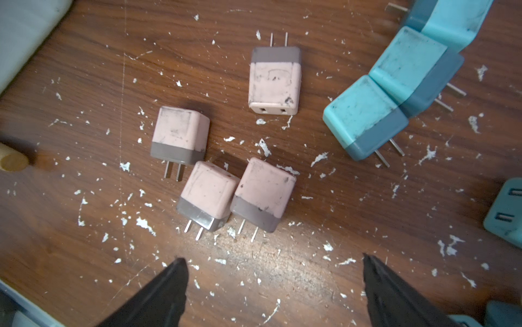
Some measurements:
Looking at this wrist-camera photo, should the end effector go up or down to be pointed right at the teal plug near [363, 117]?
up

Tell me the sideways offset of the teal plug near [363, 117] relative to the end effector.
2.7 in right

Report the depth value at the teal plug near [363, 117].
5.2 in

